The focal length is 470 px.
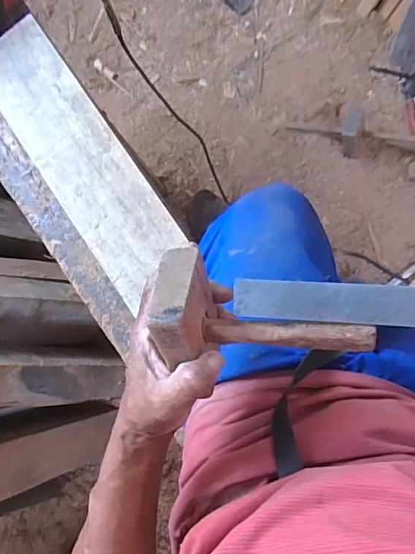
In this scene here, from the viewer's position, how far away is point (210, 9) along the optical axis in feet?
4.375

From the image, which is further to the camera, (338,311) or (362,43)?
(362,43)

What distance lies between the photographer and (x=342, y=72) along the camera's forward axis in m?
1.317

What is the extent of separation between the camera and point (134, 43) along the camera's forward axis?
132.5 centimetres

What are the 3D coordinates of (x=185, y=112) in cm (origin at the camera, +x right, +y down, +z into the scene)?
(-6.6, -43.8, 133.5)

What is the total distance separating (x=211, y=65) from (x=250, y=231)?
3.027 feet

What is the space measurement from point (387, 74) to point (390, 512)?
4.030 feet

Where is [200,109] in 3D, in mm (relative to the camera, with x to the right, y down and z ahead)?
(-24, -445, 1333)

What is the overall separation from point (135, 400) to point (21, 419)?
1.975 feet

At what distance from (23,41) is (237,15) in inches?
31.96

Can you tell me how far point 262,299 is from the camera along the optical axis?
1.118 ft

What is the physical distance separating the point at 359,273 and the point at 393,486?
0.997 metres

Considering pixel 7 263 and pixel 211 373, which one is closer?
pixel 211 373

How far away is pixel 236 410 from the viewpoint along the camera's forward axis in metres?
0.468

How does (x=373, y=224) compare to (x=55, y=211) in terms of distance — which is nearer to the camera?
(x=55, y=211)

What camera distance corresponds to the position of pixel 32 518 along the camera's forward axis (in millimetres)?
915

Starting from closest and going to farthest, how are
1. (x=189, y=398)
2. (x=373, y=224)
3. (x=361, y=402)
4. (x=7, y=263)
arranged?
1. (x=189, y=398)
2. (x=361, y=402)
3. (x=7, y=263)
4. (x=373, y=224)

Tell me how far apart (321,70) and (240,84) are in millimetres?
211

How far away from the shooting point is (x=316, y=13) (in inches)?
52.40

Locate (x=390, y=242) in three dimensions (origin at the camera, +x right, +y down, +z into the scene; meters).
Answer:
(0.464, -0.081, 1.264)

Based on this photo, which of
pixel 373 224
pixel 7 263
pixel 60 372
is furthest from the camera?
pixel 373 224

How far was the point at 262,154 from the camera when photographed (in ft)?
4.328

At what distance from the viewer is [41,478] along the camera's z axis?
0.866 meters
